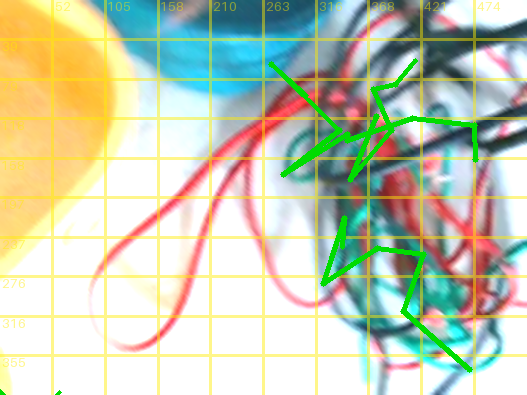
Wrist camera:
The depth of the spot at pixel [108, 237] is 0.23 m.
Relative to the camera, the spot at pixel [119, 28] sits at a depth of 0.23 m.
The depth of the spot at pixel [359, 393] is 0.22 m.
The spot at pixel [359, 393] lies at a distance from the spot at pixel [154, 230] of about 0.10 m.
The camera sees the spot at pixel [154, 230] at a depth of 0.23 m.
